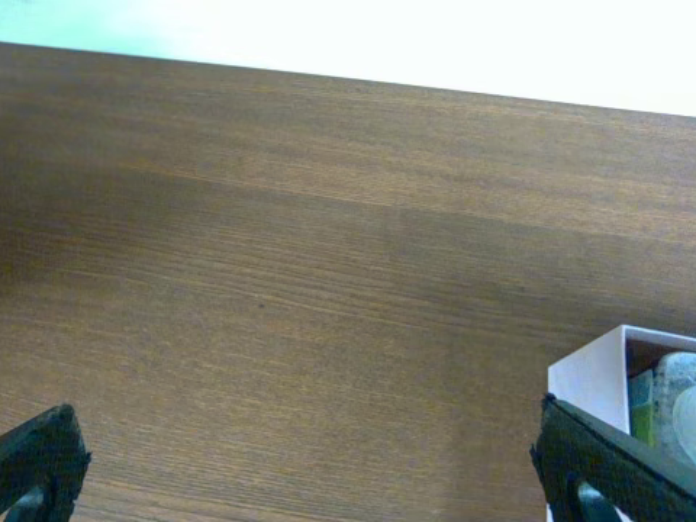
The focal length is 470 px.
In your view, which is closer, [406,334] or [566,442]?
[566,442]

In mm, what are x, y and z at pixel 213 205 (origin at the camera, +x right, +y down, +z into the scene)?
(-117, -49, 404)

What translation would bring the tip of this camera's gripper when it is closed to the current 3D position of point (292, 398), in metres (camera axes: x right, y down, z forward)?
(-0.032, 0.063, 0.236)

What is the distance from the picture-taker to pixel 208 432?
1.039 feet

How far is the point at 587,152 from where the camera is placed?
1.461ft

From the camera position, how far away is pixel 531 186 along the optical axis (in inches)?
16.75

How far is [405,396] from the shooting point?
0.335 metres

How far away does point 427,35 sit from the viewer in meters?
0.431

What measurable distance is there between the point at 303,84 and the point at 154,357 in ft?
0.986

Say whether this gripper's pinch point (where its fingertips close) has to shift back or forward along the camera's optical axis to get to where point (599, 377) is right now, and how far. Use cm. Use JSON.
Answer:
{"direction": "forward", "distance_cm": 18.2}

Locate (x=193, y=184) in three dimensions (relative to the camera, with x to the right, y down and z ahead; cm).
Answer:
(-13.9, -6.8, 41.3)

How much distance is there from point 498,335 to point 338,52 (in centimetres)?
30.2

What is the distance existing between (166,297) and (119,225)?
0.085 meters

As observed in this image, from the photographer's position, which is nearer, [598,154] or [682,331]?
[682,331]

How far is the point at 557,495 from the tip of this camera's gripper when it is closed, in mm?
48

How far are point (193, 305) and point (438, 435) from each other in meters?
0.203

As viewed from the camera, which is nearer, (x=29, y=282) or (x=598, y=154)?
(x=29, y=282)

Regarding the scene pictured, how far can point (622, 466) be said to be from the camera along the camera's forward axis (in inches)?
2.86

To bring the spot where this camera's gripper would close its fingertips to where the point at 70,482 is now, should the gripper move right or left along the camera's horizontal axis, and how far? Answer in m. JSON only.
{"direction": "left", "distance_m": 0.046}

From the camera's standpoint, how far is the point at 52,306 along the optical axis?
0.353 m

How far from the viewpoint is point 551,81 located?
0.458m

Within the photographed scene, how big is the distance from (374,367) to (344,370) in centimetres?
2.2

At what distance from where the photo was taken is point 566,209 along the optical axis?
1.362ft

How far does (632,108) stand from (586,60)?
0.080 meters

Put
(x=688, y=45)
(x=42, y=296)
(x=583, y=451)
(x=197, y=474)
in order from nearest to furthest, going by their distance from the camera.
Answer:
(x=583, y=451) → (x=197, y=474) → (x=42, y=296) → (x=688, y=45)

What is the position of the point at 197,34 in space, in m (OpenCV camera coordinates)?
(-0.151, -0.227, 0.460)

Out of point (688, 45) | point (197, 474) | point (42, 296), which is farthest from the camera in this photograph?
point (688, 45)
